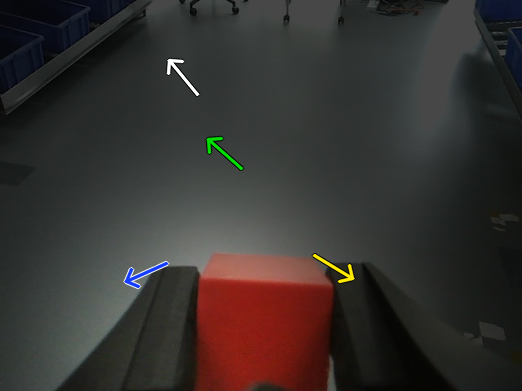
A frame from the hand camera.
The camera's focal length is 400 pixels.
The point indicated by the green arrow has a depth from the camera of 2.03 metres.
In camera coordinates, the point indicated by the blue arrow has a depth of 1.36 metres.
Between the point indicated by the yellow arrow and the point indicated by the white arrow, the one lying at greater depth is the point indicated by the white arrow.
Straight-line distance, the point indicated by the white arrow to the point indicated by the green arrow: 1.06 metres.
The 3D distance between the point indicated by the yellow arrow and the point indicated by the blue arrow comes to 1.37 metres.
